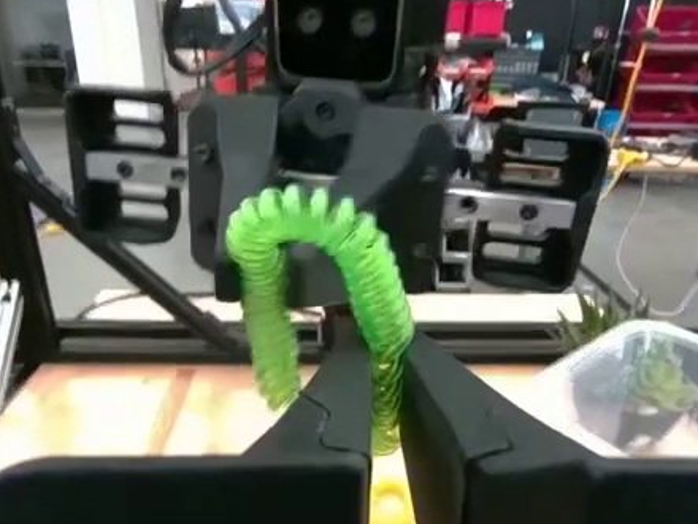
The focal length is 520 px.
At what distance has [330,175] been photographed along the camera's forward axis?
0.184 metres

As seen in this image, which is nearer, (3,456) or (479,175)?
(479,175)

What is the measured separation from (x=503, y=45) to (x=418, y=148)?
1.967 meters

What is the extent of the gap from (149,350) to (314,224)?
1.801 feet

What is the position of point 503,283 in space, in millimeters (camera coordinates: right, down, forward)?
(59, 8, 197)

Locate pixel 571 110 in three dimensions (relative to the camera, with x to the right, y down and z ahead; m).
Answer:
(0.859, -0.586, 2.011)

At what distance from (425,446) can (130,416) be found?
505mm

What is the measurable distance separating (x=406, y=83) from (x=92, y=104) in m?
0.113

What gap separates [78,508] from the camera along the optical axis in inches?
1.39

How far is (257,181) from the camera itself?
15.4 cm

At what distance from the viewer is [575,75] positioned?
3661 mm

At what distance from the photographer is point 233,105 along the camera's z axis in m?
0.171

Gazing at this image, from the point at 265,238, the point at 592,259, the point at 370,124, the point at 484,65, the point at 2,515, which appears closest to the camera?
the point at 2,515

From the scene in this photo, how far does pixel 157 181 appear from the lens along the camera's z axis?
19.4cm

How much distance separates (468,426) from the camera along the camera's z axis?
6.6 centimetres

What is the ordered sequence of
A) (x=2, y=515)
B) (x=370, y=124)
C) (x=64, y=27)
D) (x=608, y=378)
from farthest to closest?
(x=64, y=27) > (x=608, y=378) > (x=370, y=124) > (x=2, y=515)

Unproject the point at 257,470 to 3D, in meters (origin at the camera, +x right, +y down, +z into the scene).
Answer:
(-0.006, 0.014, 0.035)

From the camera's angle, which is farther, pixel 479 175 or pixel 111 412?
pixel 111 412

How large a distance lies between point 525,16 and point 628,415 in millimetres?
3667

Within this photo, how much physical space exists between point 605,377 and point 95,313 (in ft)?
1.915

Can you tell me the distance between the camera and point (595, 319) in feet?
1.958

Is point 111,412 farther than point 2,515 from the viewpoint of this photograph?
Yes

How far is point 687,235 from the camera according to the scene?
339.0cm
